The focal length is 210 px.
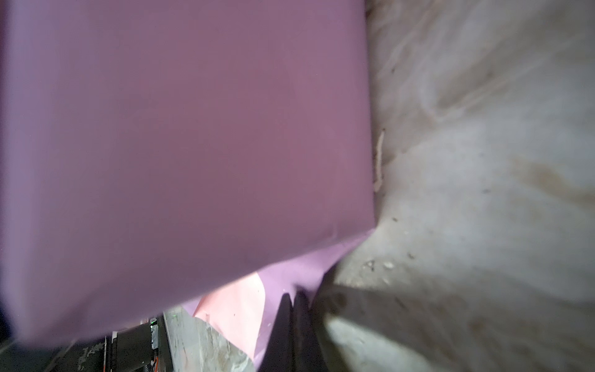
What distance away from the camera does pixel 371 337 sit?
71mm

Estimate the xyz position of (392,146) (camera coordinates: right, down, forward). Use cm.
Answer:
(3.2, -1.1, 6.7)

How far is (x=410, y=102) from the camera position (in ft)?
0.21

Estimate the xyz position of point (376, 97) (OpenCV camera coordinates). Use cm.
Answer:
(2.9, -2.8, 7.2)

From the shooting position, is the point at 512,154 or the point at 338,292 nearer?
the point at 512,154

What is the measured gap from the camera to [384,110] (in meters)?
0.07

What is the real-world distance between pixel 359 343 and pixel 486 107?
7.8 centimetres

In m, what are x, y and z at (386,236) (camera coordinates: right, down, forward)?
(0.030, 0.016, 0.068)

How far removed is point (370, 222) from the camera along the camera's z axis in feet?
0.23

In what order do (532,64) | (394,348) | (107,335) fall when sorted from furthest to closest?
(107,335), (394,348), (532,64)

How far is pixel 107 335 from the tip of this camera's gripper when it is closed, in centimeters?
44.1

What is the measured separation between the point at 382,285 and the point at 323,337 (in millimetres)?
38

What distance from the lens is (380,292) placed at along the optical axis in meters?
0.07

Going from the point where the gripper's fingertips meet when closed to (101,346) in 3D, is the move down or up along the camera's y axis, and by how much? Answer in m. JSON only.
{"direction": "down", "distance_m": 0.192}

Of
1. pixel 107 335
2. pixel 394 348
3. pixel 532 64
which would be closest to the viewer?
pixel 532 64

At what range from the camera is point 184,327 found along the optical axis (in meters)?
0.27

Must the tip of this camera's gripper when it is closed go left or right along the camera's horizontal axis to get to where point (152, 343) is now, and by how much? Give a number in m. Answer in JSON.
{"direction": "left", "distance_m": 0.244}

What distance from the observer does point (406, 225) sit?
63 millimetres

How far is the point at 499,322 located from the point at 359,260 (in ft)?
0.12

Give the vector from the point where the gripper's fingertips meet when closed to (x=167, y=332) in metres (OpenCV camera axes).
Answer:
(-0.216, 0.189, 0.266)

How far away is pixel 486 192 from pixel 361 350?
0.203ft

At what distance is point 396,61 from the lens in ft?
0.22

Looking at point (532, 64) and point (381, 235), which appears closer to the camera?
point (532, 64)

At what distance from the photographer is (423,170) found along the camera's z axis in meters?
0.06

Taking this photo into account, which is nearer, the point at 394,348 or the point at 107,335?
the point at 394,348
